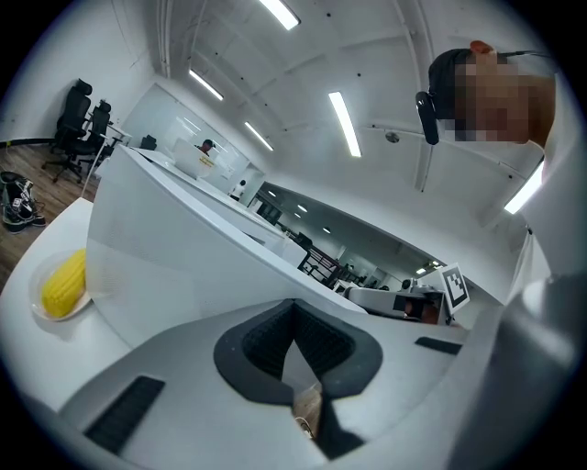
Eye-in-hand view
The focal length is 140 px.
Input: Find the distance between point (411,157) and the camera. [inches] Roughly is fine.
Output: 87 in
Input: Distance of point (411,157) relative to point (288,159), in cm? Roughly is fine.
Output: 425 cm
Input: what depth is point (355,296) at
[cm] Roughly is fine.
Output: 17 cm
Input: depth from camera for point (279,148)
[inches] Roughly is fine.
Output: 210 in
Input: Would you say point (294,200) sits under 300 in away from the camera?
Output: Yes
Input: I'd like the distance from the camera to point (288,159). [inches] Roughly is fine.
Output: 205 in
